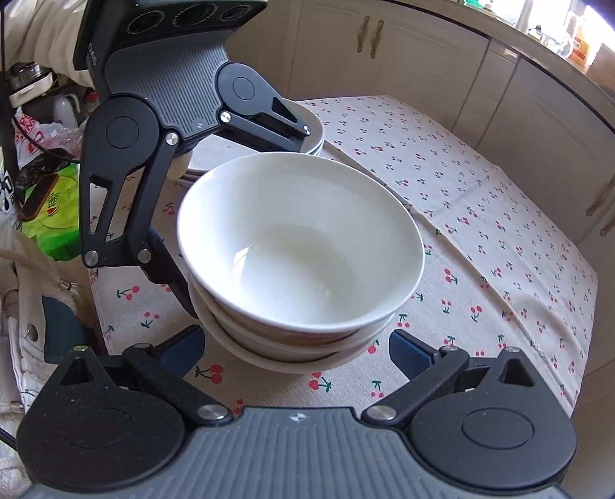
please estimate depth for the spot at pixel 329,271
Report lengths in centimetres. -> 14.8
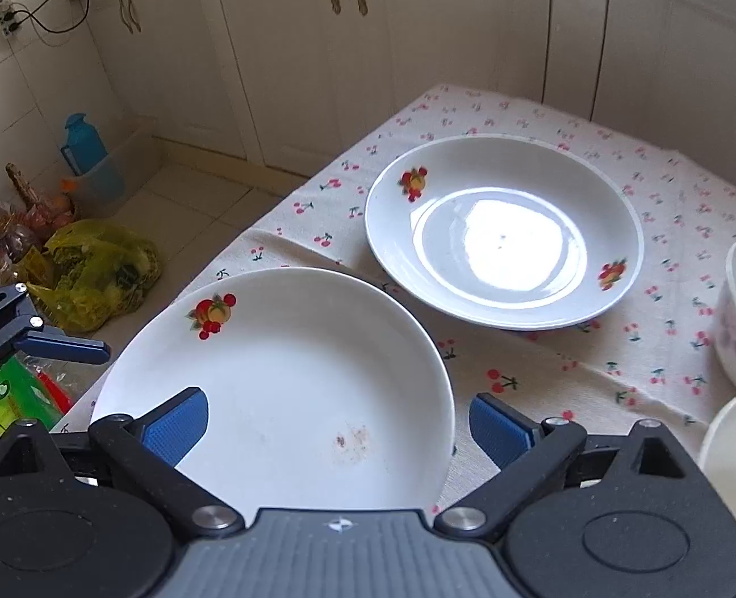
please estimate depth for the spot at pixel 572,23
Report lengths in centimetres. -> 46.7
